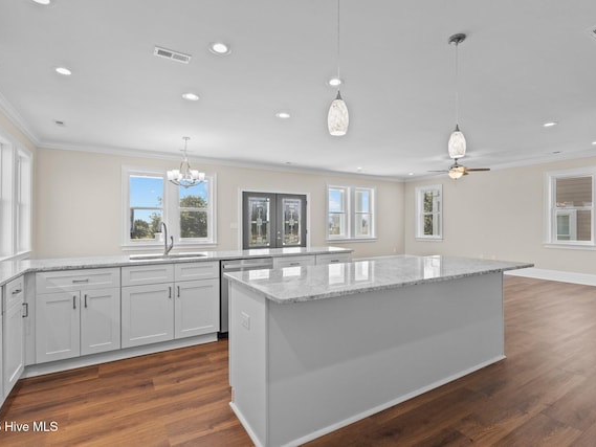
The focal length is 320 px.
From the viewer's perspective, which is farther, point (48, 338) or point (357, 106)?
point (357, 106)

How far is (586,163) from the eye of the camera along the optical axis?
638cm

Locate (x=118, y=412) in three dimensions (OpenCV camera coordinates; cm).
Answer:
(-124, 131, 222)

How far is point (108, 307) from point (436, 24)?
3.60 m

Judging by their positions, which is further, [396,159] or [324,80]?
[396,159]

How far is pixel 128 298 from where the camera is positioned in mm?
3089

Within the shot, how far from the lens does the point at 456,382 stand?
2.58m

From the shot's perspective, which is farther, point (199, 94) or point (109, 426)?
point (199, 94)

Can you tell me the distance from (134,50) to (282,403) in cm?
285

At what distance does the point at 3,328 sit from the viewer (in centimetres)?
222

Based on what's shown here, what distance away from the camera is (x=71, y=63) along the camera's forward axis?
2.82 m

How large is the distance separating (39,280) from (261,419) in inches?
90.5

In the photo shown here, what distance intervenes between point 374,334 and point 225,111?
3.18 meters

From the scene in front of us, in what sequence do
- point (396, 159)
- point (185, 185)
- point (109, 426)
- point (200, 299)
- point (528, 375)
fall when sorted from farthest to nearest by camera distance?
point (396, 159) → point (185, 185) → point (200, 299) → point (528, 375) → point (109, 426)

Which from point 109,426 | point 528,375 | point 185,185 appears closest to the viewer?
point 109,426

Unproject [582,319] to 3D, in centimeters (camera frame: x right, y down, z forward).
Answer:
(373, 126, 421)

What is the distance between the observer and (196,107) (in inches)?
152

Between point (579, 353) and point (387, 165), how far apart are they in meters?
5.44

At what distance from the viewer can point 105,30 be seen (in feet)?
7.69

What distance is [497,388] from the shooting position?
8.16 ft

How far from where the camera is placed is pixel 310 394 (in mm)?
1923

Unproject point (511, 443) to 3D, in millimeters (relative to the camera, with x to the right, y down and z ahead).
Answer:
(1253, 1290, 1882)

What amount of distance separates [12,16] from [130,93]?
130cm
